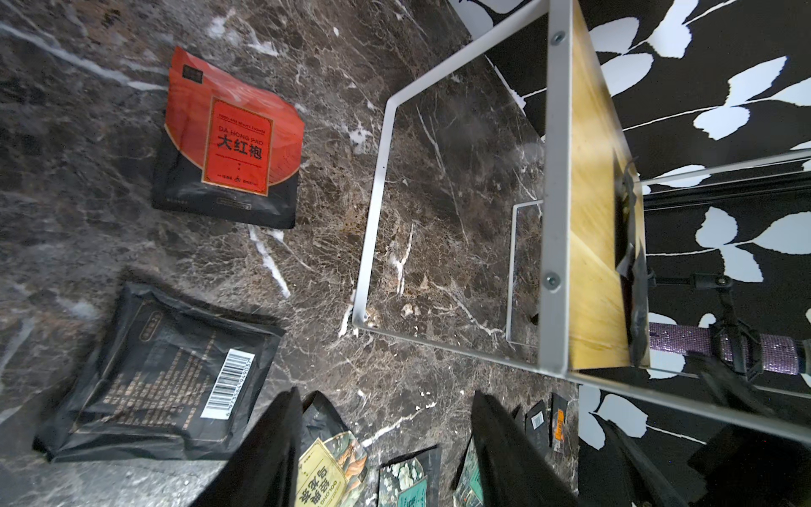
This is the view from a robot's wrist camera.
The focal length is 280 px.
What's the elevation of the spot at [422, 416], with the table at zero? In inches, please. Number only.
0.0
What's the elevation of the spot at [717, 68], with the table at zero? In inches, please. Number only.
9.6
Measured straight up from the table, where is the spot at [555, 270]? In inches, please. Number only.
6.2
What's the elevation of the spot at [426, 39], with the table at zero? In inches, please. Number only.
0.0
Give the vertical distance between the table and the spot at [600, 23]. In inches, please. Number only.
5.1
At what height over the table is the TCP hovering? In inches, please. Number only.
5.1
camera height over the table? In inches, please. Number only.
7.9
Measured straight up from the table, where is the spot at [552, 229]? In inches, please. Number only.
6.2
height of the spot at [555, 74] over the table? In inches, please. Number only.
6.1
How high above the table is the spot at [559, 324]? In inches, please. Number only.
6.3
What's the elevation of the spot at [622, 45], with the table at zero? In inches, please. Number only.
5.8
